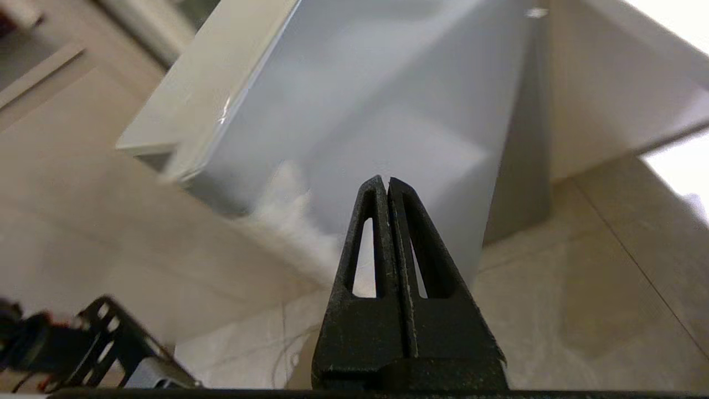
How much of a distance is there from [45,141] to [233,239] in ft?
1.644

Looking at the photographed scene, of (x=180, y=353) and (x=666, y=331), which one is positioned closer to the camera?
(x=666, y=331)

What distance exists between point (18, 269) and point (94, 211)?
372mm

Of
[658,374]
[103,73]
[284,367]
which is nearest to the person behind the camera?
[103,73]

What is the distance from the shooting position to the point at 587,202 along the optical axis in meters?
1.126

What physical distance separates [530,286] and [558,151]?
414 millimetres

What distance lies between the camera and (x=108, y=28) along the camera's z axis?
0.573 meters

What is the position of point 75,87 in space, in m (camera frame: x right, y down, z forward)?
(-0.505, -0.200, 0.643)

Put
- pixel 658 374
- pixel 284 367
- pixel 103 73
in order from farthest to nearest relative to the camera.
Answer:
pixel 284 367 > pixel 658 374 > pixel 103 73

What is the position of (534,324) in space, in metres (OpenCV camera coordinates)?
(0.529, 0.369, 1.040)

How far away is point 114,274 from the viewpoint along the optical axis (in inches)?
43.79

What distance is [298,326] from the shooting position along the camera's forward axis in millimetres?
1367

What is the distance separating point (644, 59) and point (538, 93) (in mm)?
310

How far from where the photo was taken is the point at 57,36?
56.5 centimetres

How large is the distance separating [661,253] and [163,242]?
141.2cm

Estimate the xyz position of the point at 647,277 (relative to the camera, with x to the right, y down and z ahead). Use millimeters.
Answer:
(809, 219, 974)

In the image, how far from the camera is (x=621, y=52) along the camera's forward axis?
2.593ft

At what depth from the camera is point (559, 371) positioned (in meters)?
0.964

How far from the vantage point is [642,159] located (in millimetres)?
1117

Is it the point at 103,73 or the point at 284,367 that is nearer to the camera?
the point at 103,73

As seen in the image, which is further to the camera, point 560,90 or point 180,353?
point 180,353

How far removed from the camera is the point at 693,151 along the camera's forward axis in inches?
42.34

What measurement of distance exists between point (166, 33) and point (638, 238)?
1.283m
